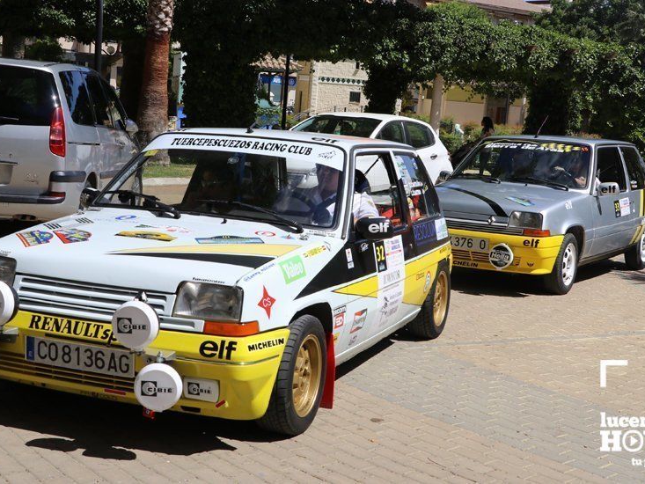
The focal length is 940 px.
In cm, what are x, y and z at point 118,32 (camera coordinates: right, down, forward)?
(-544, -559, 2497)

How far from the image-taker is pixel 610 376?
7.54 m

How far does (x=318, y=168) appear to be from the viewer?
617 centimetres

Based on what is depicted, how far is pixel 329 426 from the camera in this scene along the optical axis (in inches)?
222

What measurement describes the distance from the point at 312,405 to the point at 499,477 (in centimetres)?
112

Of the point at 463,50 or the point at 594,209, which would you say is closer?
the point at 594,209

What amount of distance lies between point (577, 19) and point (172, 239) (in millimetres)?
70151

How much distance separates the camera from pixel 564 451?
5601 millimetres

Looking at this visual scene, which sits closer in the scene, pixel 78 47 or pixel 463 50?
pixel 463 50

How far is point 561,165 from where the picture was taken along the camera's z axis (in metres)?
11.6

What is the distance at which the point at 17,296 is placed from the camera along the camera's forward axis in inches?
192

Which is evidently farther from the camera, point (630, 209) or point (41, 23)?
point (41, 23)

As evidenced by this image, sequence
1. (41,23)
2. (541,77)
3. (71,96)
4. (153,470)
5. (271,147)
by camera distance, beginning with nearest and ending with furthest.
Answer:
(153,470), (271,147), (71,96), (41,23), (541,77)

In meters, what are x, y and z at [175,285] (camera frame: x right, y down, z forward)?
(-0.74, 0.22, 4.72)

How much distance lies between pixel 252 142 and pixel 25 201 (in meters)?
4.16

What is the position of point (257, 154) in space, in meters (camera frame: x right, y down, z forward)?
(-0.43, -0.58, 6.22)

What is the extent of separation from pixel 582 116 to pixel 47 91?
33338 mm

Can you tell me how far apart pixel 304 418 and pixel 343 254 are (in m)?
1.06

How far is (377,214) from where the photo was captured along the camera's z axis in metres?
6.44

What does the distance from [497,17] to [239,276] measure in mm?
75037

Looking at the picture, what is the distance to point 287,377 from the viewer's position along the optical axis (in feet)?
16.2

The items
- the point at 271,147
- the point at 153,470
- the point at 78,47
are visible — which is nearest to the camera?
the point at 153,470

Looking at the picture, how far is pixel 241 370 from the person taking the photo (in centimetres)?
461
